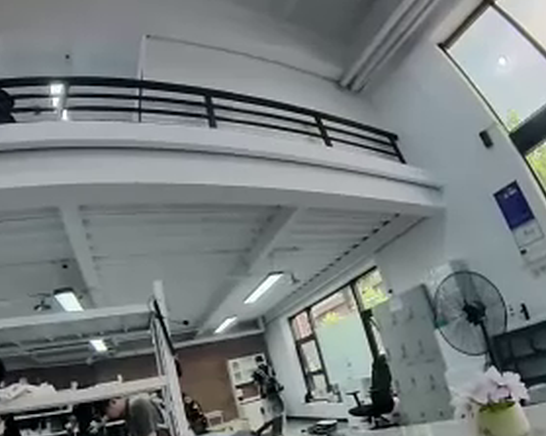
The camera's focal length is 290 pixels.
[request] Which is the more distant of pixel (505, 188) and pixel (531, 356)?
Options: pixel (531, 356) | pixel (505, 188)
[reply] pixel (505, 188)
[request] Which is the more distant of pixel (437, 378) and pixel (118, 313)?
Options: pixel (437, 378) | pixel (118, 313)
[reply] pixel (437, 378)
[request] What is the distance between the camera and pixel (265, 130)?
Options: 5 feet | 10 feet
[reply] 10 feet
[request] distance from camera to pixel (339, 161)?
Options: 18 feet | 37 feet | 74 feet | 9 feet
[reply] 9 feet
